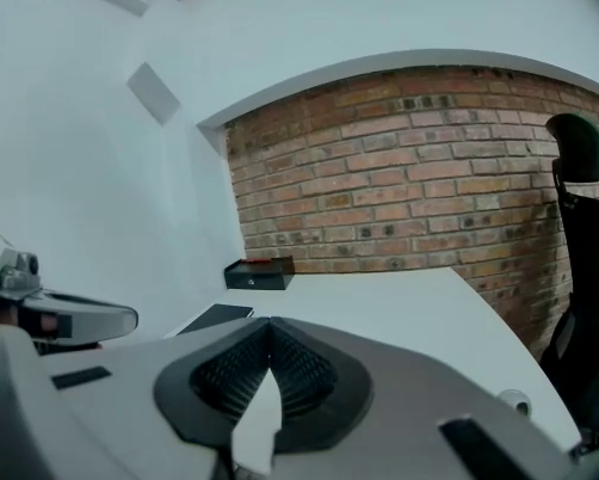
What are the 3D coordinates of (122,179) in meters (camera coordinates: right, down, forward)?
(-0.580, -0.196, 0.411)

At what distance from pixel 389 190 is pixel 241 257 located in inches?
25.22

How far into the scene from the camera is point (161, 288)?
54.2cm

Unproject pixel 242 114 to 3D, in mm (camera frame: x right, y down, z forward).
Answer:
(-208, -487, 582)

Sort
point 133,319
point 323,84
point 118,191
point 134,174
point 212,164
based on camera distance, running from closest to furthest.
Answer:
point 133,319, point 118,191, point 134,174, point 323,84, point 212,164

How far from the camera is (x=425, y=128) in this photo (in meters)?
0.481

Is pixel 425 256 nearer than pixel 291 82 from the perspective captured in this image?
No

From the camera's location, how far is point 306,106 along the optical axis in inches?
22.37

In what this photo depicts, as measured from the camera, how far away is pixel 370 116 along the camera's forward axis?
1.713 feet

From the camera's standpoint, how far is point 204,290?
645mm

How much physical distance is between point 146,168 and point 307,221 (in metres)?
0.639

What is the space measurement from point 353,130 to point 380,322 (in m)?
0.578

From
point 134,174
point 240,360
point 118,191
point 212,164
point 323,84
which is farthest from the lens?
point 212,164

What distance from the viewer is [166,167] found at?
566mm

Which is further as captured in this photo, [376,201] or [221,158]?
[221,158]

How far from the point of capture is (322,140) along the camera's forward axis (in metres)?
0.586

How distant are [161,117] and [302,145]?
1.918ft

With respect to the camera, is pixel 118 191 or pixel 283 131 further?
pixel 283 131

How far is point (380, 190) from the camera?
22.56 inches

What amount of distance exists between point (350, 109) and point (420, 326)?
2.173 feet

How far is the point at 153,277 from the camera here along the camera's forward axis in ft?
1.693

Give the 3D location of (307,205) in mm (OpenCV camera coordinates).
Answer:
(29, -125, 656)

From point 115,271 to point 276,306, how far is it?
1.706ft
